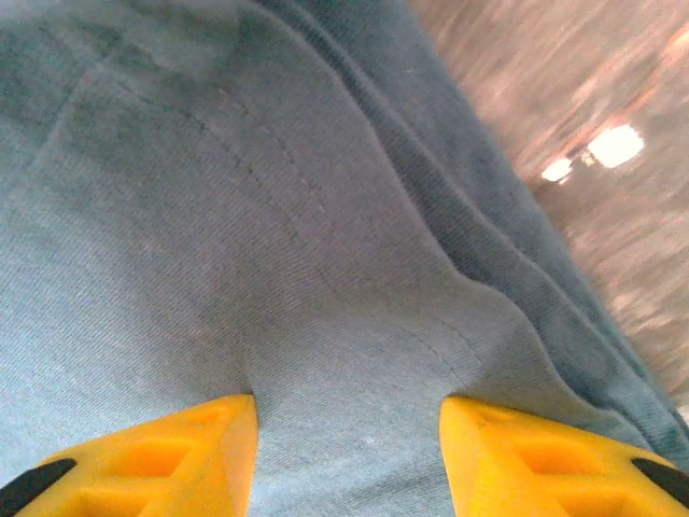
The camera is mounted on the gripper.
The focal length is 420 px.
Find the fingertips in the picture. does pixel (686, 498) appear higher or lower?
lower

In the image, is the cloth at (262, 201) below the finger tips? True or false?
false

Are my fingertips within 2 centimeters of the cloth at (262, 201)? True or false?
false

